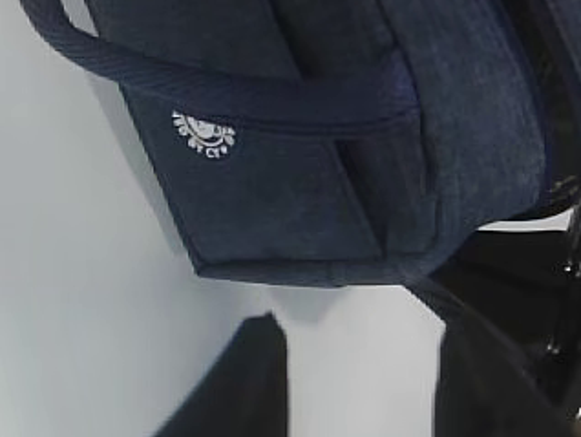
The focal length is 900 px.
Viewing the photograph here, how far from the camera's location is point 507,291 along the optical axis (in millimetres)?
308

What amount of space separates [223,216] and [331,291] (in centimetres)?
11.0

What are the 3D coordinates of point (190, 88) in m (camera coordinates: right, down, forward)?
(-0.028, -0.036, 0.248)

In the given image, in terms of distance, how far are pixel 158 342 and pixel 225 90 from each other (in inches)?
6.72

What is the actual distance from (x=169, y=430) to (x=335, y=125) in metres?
0.15

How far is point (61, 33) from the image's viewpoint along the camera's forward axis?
0.26 metres

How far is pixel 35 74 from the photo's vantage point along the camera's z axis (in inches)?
14.35

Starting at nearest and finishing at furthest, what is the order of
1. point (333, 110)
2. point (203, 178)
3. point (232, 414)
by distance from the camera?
point (232, 414), point (333, 110), point (203, 178)

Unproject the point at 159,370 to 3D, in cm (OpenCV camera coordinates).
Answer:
(-5.4, 6.3, 38.9)

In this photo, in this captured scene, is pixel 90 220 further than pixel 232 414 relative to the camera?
Yes

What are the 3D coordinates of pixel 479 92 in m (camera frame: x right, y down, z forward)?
(0.052, -0.035, 0.242)

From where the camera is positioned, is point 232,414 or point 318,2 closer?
point 232,414

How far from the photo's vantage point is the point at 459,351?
10.6 cm

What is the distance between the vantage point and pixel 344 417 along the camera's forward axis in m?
0.43

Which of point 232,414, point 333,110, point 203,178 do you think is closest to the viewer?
point 232,414

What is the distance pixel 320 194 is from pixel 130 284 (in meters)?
0.14

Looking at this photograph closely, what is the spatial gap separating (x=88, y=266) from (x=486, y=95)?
7.72 inches

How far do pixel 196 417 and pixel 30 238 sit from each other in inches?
11.36

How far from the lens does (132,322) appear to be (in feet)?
1.26

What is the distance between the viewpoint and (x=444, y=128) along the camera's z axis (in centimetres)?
23.5

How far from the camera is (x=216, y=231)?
0.34 metres

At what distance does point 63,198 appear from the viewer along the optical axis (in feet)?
1.21
